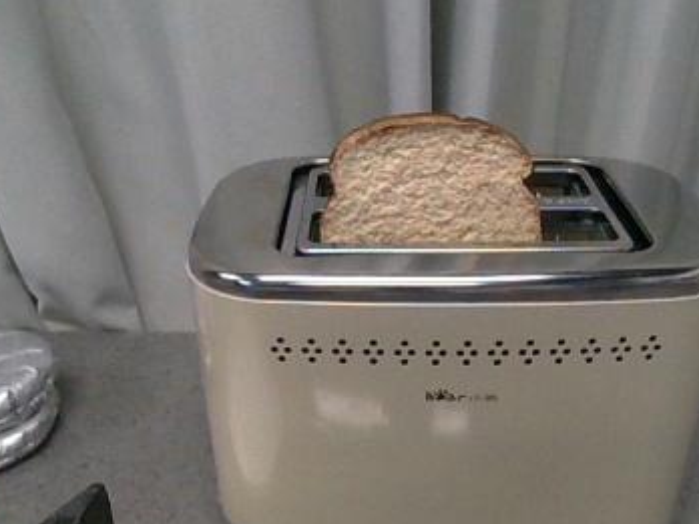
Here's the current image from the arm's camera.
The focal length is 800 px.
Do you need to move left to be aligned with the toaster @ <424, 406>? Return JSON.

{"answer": false}

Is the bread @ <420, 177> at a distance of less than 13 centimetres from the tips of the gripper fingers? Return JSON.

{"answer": false}

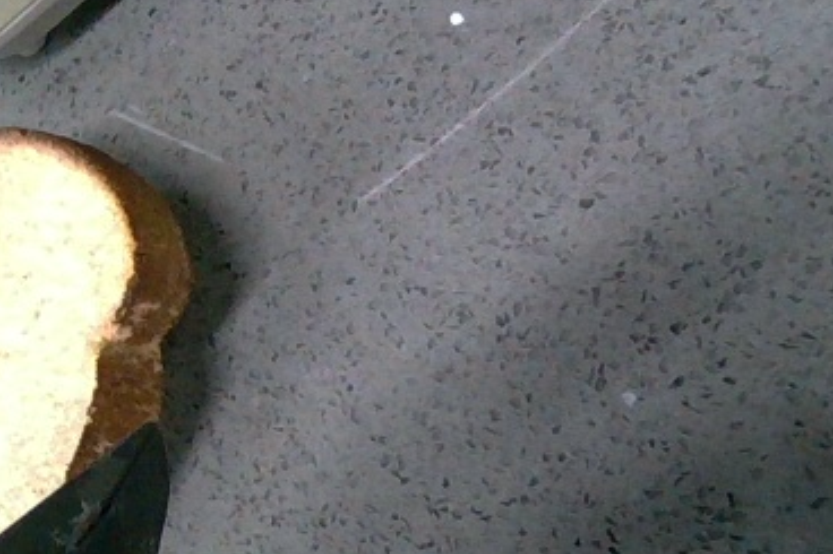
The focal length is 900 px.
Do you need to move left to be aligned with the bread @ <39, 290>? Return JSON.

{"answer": true}

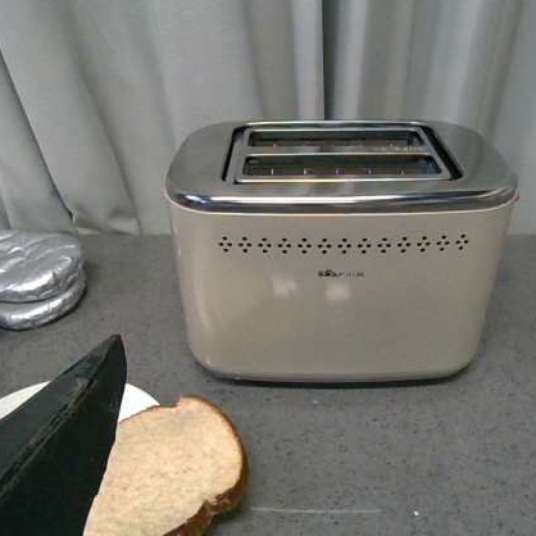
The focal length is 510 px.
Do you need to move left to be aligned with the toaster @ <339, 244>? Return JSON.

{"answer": false}

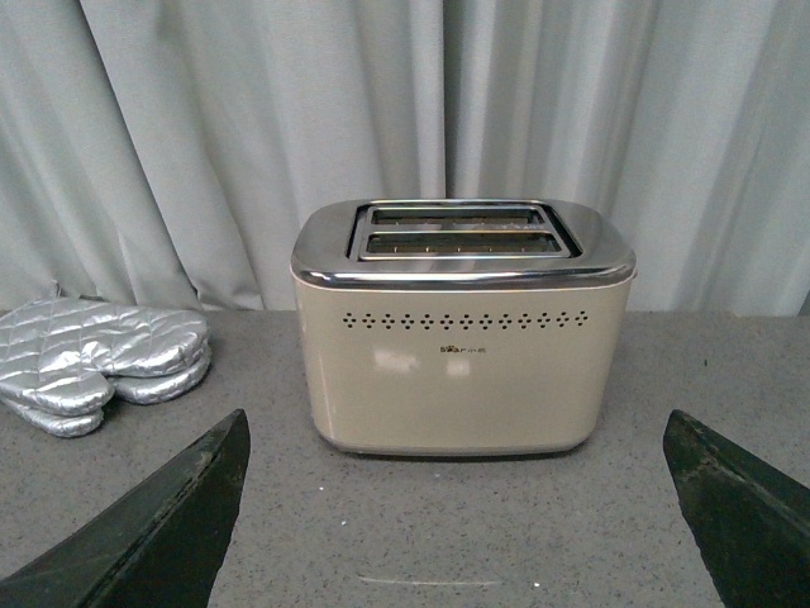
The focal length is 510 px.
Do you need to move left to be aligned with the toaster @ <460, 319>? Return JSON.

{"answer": false}

